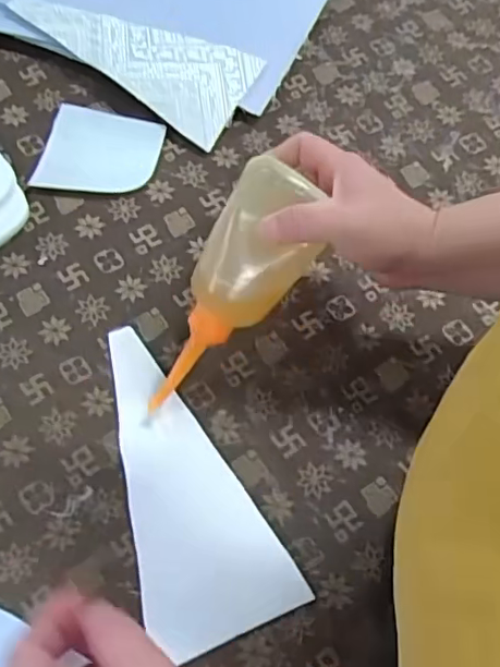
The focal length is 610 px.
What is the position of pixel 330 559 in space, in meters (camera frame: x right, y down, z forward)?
(0.055, 0.153, 0.407)

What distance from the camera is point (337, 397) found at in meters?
0.45

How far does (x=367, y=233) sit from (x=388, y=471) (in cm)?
17.3

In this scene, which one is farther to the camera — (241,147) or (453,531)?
(241,147)

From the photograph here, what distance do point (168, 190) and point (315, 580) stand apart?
0.33 metres

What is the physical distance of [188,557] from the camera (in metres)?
0.41

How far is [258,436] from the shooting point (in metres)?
0.44

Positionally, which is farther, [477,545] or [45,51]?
[45,51]

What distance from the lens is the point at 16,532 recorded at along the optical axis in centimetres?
41.5

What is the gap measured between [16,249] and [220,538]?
27.6 centimetres

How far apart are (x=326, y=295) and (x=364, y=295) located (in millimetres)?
31

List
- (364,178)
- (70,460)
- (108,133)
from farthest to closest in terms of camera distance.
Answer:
(108,133)
(70,460)
(364,178)

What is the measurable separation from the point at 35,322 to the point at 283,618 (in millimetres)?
279

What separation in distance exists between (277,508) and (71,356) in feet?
0.62

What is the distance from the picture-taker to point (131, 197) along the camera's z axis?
513 millimetres

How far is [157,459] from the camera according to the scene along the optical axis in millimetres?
433

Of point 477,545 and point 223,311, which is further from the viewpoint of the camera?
point 223,311

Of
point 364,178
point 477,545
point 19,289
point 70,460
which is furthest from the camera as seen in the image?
point 19,289

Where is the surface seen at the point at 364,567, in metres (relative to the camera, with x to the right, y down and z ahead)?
(0.077, 0.158, 0.404)

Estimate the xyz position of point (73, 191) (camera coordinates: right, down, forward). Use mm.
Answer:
(-144, -116, 509)

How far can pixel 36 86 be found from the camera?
557mm

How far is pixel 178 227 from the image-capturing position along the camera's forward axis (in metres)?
0.51

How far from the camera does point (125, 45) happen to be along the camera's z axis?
547 millimetres
